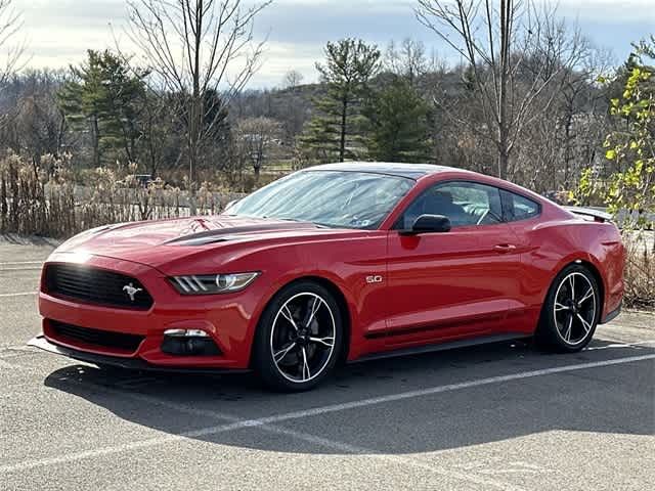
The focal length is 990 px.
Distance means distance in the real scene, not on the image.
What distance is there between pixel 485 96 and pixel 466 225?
245 inches

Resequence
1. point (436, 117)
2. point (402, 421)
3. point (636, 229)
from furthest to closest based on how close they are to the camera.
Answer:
1. point (436, 117)
2. point (636, 229)
3. point (402, 421)

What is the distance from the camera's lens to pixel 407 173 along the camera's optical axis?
7.48 metres

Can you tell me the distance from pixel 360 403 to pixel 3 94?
69.3 feet

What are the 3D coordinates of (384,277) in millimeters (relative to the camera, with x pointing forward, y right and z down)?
(6684, 384, 218)

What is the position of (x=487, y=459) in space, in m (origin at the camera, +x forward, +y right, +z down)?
(4.99, 0.81, 1.08)

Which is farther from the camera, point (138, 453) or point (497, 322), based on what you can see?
point (497, 322)

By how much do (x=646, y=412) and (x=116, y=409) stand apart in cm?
326

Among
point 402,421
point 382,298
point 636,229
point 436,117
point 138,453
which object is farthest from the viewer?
point 436,117

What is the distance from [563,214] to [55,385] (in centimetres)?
436

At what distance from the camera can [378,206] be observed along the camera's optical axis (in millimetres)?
7098

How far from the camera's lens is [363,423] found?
5586 millimetres

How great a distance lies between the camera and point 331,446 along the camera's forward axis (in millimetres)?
5090

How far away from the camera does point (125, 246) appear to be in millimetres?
6309

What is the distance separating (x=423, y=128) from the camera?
57094 mm

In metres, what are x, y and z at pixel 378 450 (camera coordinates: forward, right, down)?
(5.04, 0.26, 1.05)

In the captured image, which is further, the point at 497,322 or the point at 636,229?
the point at 636,229

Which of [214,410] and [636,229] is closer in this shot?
[214,410]

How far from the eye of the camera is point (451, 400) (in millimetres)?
6293

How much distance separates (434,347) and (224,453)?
2.64m

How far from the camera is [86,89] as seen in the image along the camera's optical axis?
59.9 metres

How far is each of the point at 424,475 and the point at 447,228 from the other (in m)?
2.68

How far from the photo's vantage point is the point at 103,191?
16.2 metres
